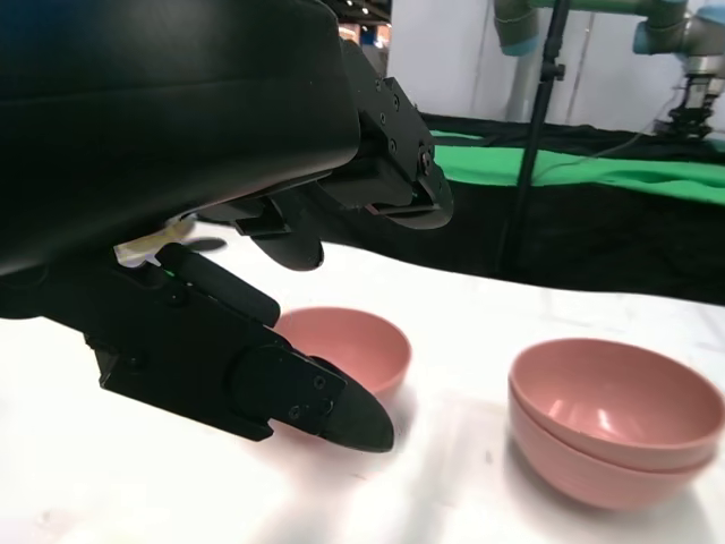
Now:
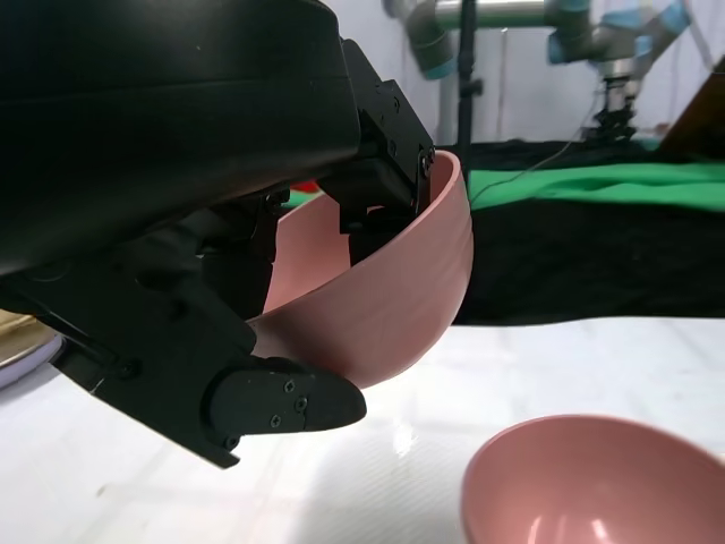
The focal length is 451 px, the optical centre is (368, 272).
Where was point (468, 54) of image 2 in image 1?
[557, 39]
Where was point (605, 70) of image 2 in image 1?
[690, 66]
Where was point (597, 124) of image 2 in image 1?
[671, 119]
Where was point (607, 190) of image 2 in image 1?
[666, 185]
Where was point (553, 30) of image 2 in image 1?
[644, 18]
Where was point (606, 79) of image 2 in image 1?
[689, 75]
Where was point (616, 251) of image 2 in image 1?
[663, 242]
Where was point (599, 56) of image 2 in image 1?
[687, 50]
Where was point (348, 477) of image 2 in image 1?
[413, 367]
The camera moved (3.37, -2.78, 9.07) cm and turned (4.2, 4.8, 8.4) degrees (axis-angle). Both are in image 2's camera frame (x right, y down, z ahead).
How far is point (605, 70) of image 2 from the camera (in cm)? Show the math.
Match in image 1: (690, 66)
Lens distortion: small
Corrected for the turn = (690, 66) rotated by (-4.2, -4.8, -8.4) degrees = (599, 76)
Disparity in x = 599 - 605 = -6 px, too small to triangulate
Depth ~ 105.6 cm
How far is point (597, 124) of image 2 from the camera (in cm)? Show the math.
Match in image 1: (671, 119)
Lens distortion: small
Corrected for the turn = (671, 119) rotated by (-4.2, -4.8, -8.4) degrees = (592, 125)
Disparity in x = 592 - 597 = -5 px, too small to triangulate
Depth ~ 112.5 cm
